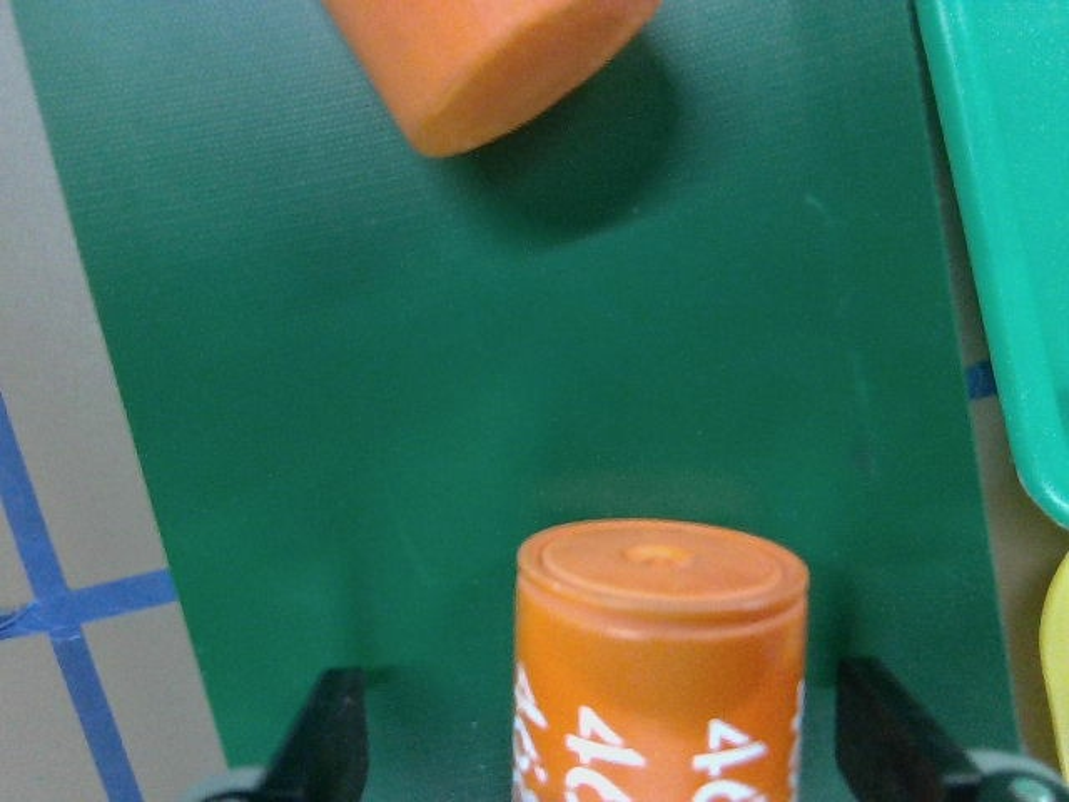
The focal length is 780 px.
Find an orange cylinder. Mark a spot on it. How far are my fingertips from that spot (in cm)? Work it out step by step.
Where the fingertips would meet: at (595, 680), depth: about 16.0 cm
Orange cylinder: at (662, 627), depth: about 10.5 cm
Forward = object depth - fingertip depth = 10.5 - 16.0 = -5.5 cm
Right of the fingertips: about 0.5 cm
Down from the fingertips: about -2.7 cm
Total distance = sqrt(forward^2 + right^2 + down^2) = sqrt((-5.5)^2 + 0.5^2 + (-2.7)^2) = 6.1 cm
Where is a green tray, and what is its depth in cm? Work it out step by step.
Position in the image: (665, 304)
Opposite edges: (124, 401), (966, 401)
Apparent size = 966 - 124 = 842 px
Actual size: about 15.0 cm
Depth = focal length * actual size / apparent size = 780 * 15.0 / 842 = 13.9 cm
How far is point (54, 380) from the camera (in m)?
0.21
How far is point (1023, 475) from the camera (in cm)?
18.0
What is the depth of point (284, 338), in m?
0.14
